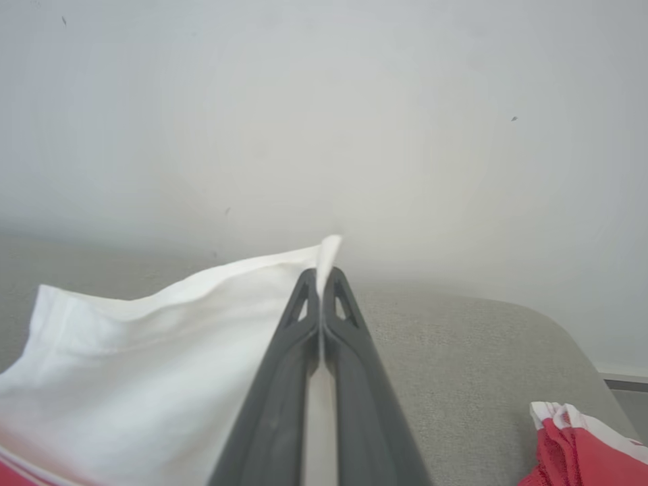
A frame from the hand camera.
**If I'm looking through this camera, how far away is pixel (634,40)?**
14.7 in

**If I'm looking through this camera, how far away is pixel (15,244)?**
17.0 in

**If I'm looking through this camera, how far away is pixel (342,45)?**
16.1 in

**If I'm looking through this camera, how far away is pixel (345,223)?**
21.0 in

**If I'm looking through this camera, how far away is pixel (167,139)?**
19.0 in

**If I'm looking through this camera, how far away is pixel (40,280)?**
14.7 in

